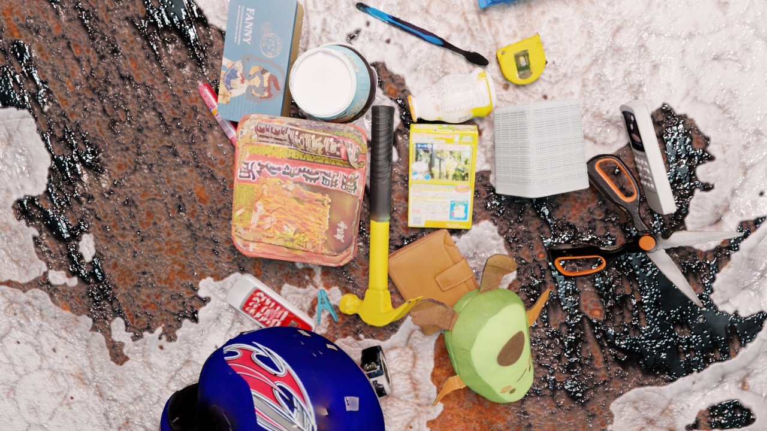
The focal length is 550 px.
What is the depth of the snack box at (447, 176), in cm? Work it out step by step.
Edge pixels: (443, 124), (439, 227)
Actual span ≈ 13.8 cm
Span in the image = √((443 - 439)² + (227 - 124)²) = 103 px
Depth = focal length · actual span / span in the image = 550 · 13.8 / 103 = 73.7 cm
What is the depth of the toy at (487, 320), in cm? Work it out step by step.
Edge pixels: (497, 253), (496, 402)
Actual span ≈ 20.0 cm
Span in the image = √((497 - 496)² + (402 - 253)²) = 149 px
Depth = focal length · actual span / span in the image = 550 · 20.0 / 149 = 73.8 cm
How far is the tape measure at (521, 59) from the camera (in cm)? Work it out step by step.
Edge pixels: (501, 71), (544, 54)
Actual span ≈ 6.0 cm
Span in the image = √((544 - 501)² + (71 - 54)²) = 46 px
Depth = focal length · actual span / span in the image = 550 · 6.0 / 46 = 71.7 cm
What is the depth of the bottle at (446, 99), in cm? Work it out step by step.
Edge pixels: (410, 110), (494, 89)
Actual span ≈ 11.2 cm
Span in the image = √((494 - 410)² + (110 - 89)²) = 87 px
Depth = focal length · actual span / span in the image = 550 · 11.2 / 87 = 70.8 cm
